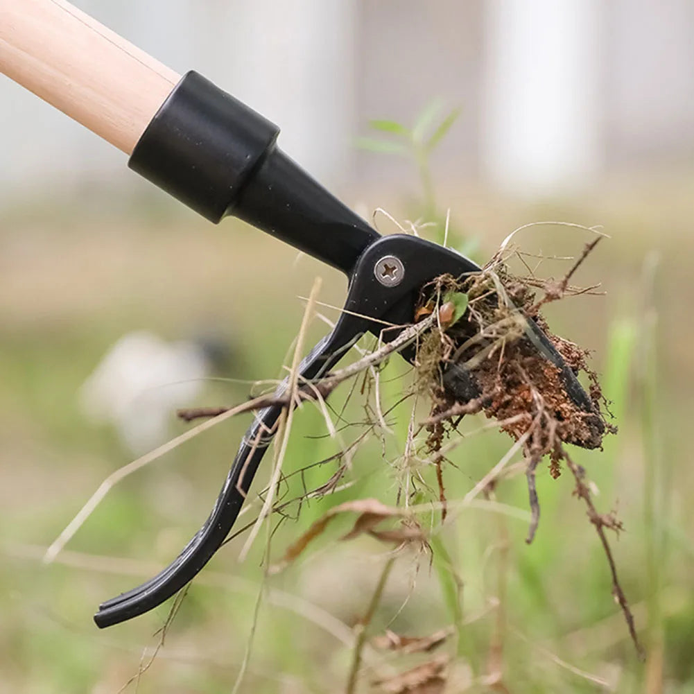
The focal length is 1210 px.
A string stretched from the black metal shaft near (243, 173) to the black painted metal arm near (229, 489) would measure 9.9 centimetres.
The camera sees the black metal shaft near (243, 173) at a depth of 37.8 centimetres.
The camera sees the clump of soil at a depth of 38.8 centimetres.
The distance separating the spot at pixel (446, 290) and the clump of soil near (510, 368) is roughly 3.3 centimetres.
